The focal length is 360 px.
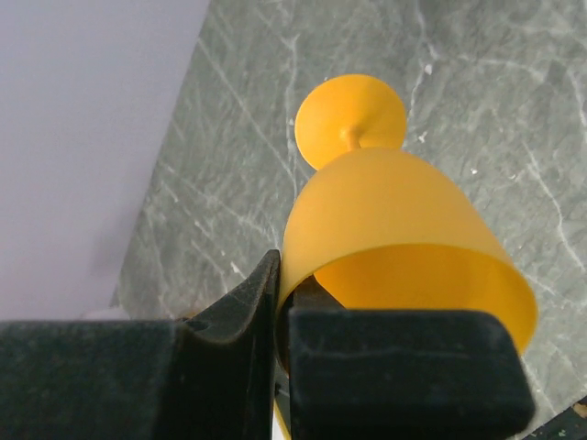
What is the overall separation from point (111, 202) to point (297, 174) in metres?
0.42

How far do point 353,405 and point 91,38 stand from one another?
61.1cm

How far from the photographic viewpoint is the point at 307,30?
477mm

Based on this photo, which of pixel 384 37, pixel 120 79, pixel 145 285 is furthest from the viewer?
pixel 145 285

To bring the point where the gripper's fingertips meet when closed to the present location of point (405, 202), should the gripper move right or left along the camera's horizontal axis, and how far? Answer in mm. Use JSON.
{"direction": "right", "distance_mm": 35}

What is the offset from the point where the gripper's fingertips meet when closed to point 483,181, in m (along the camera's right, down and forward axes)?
(0.192, -0.054, 0.220)

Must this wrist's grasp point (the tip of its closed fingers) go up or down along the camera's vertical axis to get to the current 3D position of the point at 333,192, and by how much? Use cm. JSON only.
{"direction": "up", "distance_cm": 2.5}

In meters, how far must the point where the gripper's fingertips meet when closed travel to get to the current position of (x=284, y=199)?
0.38

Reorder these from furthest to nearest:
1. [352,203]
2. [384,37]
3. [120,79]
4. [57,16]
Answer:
[120,79] > [57,16] > [384,37] > [352,203]

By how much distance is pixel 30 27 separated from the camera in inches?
17.35

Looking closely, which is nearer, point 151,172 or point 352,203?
point 352,203

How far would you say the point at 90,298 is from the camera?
0.85 meters

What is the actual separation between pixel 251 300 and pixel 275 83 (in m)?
0.48

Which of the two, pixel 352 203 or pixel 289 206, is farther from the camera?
pixel 289 206

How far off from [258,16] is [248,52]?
51mm

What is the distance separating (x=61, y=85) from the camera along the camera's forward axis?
1.666 feet

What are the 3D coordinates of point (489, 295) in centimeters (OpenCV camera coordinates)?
(6.8, 2.8, 12.8)

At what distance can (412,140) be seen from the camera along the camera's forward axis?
0.41m

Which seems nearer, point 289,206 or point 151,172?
point 289,206

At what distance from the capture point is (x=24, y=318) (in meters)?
0.74

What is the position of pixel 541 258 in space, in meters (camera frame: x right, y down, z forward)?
(0.234, 0.039, 0.347)

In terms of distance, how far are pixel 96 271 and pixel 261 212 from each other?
1.594 ft

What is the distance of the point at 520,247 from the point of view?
14.04 inches

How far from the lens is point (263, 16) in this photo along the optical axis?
20.38 inches

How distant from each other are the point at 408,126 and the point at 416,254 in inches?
11.64

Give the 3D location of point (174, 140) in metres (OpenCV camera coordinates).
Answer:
(-0.235, -0.144, 0.672)

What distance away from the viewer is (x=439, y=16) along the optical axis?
1.241ft
